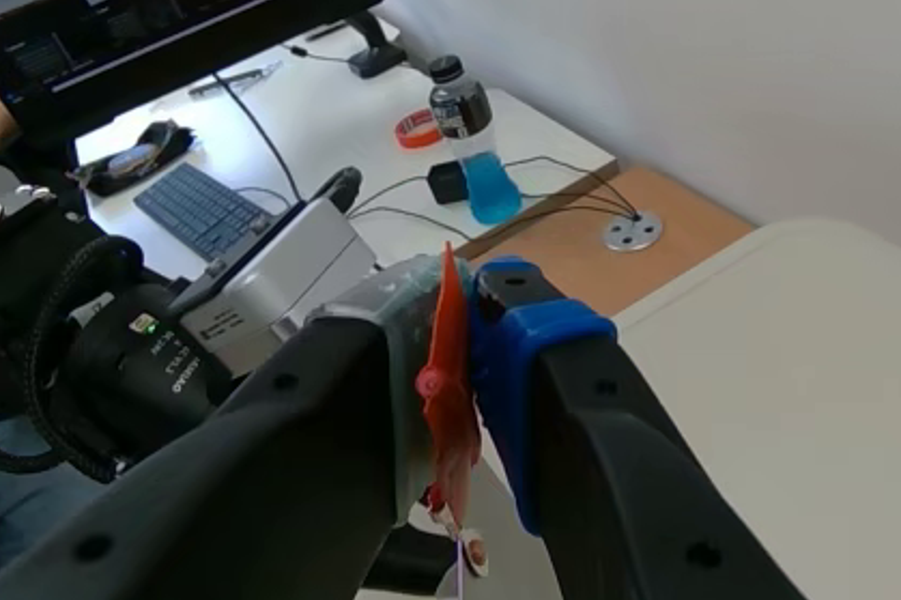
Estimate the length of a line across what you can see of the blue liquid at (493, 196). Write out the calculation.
Real span ≈ 9.0 cm
Edge pixels: (479, 156), (501, 219)
Apparent span = sqrt((501 - 479)^2 + (219 - 156)^2) = 67 px
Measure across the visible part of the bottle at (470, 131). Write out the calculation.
Real span ≈ 23.1 cm
Edge pixels: (441, 57), (506, 221)
Apparent span = sqrt((506 - 441)^2 + (221 - 57)^2) = 176 px
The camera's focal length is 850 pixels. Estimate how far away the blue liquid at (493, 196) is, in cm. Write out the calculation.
Depth = focal length * real span / apparent span = 850 * 9.0 / 67 = 114.2 cm
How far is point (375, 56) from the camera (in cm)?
162.2
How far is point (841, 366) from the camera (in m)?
0.516
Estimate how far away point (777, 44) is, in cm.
80.4
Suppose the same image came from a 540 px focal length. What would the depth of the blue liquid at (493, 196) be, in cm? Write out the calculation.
Depth = focal length * real span / apparent span = 540 * 9.0 / 67 = 72.5 cm
